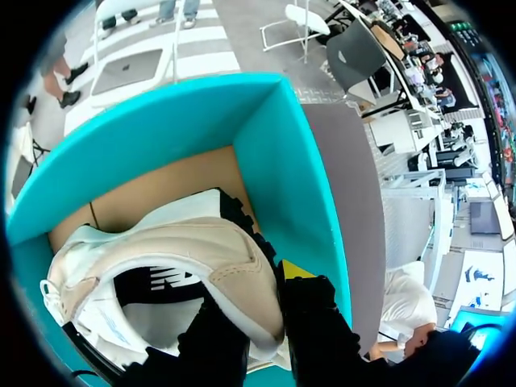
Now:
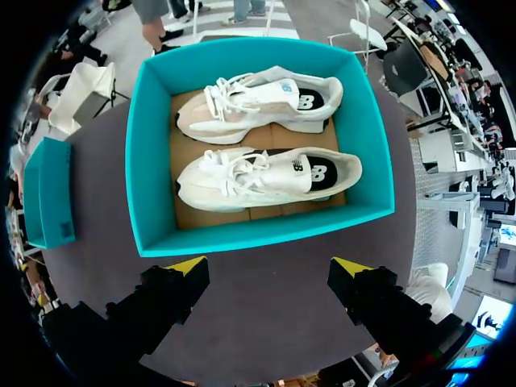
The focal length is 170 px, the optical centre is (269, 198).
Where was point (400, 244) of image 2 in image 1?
[368, 296]
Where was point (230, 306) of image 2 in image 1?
out of view
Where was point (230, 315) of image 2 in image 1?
out of view
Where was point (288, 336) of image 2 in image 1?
out of view
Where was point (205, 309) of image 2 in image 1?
out of view
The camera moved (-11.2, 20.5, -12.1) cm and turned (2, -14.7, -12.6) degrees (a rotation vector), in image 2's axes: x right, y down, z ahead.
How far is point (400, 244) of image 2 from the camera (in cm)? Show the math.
In image 1: (368, 296)
Lens distortion: too large to triangulate
Depth by eye ≈ 39.2 cm
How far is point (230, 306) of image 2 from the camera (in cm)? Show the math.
In image 1: out of view, so can't triangulate
Depth by eye ≈ 31.9 cm
